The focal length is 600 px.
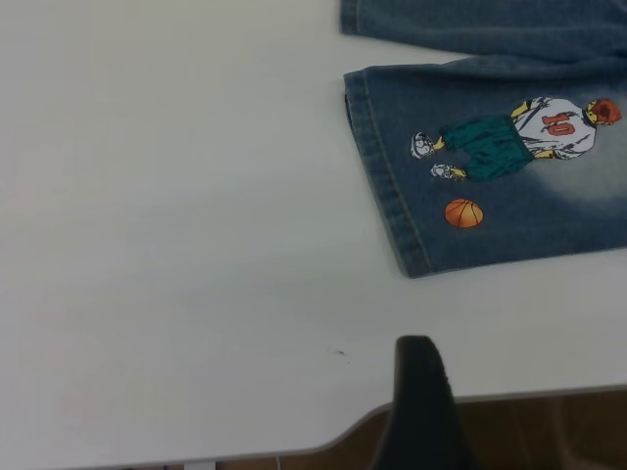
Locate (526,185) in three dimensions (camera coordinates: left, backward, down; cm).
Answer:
(-13.9, -40.6, -3.8)

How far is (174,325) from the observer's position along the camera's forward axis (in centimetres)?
37.8

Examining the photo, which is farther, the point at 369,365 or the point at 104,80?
the point at 104,80

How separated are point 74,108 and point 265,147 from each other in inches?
6.54

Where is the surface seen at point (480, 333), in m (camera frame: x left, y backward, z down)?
(-0.095, -0.356, 0.054)

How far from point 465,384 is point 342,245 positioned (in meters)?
0.118

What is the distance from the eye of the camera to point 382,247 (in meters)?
0.394

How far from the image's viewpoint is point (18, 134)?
1.572 feet

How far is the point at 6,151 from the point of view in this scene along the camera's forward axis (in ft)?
1.544

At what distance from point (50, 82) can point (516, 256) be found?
1.307 ft

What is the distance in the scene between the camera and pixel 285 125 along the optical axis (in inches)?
18.03

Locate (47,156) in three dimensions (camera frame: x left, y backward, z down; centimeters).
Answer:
(20.9, -46.4, -6.6)

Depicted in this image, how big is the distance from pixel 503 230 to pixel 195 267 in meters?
0.203

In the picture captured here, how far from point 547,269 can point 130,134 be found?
0.319m

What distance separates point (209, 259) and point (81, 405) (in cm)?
11.6

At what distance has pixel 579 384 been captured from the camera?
33.5cm

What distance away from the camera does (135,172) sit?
44.7cm

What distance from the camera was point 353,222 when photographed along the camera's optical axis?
40.6 centimetres

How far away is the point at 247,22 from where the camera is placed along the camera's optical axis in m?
0.526
